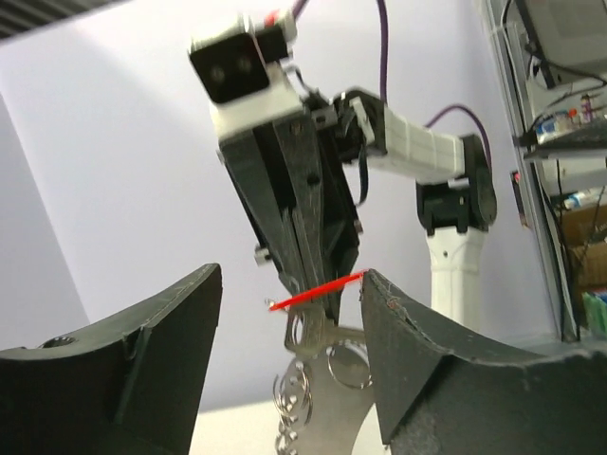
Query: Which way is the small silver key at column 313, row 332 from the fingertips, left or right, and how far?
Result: right 1.1 centimetres
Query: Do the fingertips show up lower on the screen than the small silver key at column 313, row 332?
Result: no
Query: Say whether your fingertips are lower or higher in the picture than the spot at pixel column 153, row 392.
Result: higher
